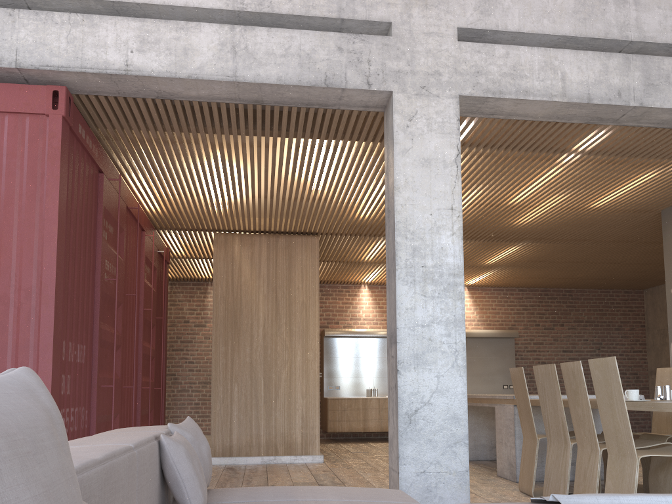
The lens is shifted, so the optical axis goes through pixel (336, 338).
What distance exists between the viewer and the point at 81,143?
4.65 m

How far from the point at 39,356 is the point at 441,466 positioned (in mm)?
2949

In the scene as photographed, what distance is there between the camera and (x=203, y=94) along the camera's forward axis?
4444mm

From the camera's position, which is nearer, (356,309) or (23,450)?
(23,450)

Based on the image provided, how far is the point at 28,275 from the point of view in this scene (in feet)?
13.3

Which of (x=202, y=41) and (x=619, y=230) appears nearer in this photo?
(x=202, y=41)

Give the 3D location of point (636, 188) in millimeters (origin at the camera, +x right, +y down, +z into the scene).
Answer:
(3436, -1721, 6572)

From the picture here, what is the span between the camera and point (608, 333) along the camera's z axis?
13.0 meters

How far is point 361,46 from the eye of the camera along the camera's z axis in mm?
4405

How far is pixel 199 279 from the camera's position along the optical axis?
11.7m

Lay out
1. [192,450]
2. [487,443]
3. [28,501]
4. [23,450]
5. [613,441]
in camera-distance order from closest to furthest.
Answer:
[28,501], [23,450], [192,450], [613,441], [487,443]

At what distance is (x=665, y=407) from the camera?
3.85m

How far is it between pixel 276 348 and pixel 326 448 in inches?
105

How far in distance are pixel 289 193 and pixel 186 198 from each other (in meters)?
1.24

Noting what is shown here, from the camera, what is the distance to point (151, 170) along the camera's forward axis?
19.9ft

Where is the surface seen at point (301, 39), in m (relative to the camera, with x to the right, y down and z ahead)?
(-0.26, -2.26, 4.35)

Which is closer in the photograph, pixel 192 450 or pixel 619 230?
pixel 192 450

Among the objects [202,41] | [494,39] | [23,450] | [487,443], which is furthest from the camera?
[487,443]

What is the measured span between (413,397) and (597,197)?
4261mm

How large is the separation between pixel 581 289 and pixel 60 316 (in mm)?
11641

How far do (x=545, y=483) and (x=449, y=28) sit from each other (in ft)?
12.6

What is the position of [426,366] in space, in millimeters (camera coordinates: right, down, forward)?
(664, 204, 4232)

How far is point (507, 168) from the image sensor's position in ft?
19.6
